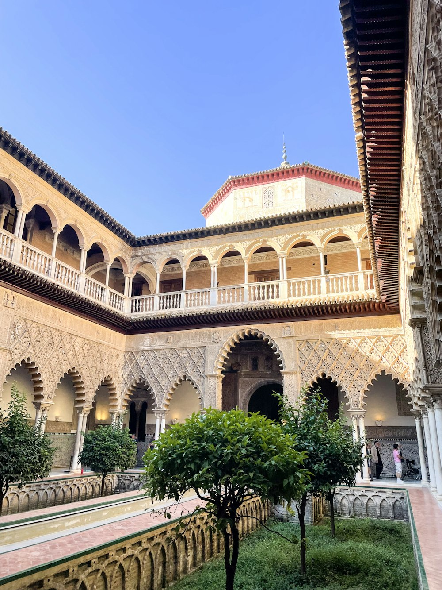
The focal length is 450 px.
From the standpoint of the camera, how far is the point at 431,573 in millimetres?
3182

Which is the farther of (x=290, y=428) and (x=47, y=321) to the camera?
(x=47, y=321)

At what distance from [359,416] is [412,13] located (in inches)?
368

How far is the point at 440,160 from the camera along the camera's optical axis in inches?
104

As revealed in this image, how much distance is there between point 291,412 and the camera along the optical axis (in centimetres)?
570

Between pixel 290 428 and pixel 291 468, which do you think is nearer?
pixel 291 468

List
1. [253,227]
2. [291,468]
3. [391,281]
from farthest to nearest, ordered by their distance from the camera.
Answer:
1. [253,227]
2. [391,281]
3. [291,468]

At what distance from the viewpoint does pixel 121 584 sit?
3.83 metres

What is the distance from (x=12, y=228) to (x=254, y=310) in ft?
21.2

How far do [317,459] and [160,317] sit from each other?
7.84 meters

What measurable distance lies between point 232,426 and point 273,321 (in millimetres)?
8553

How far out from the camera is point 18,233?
9.72 m

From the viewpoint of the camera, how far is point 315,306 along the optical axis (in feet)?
37.4

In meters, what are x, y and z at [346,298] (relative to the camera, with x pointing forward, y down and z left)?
(11.28, 0.08, -3.13)

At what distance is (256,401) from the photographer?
1457cm

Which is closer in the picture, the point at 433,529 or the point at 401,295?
the point at 433,529

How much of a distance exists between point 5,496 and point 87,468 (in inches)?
187

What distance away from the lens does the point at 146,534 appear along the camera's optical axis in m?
4.29

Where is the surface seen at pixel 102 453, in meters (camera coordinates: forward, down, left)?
(8.99, 3.16, 2.36)

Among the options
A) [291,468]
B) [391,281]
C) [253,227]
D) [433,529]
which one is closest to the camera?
[291,468]

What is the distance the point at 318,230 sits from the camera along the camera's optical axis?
12.3 metres

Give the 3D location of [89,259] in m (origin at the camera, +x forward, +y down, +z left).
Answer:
(14.77, -1.16, 4.32)

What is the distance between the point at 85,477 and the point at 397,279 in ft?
25.9
